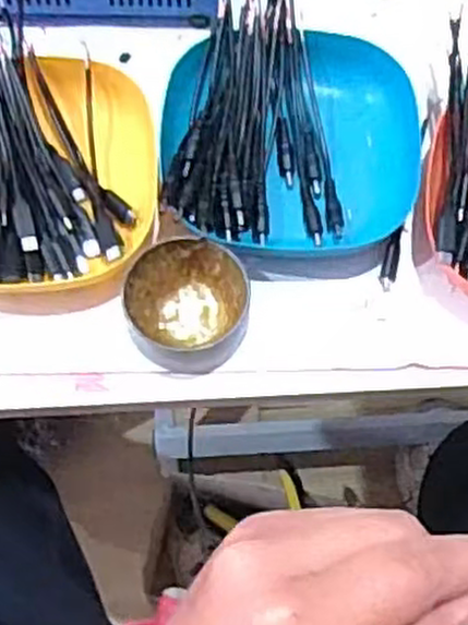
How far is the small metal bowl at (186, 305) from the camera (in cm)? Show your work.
Endpoints: (188, 236), (188, 374)
Actual size ≈ 7.1 cm
Apparent size = 374 − 236 = 138 px
Focal length ≈ 840 px
Distance = focal length × actual size ÷ apparent size = 840 × 7.1 ÷ 138 = 43.2 cm
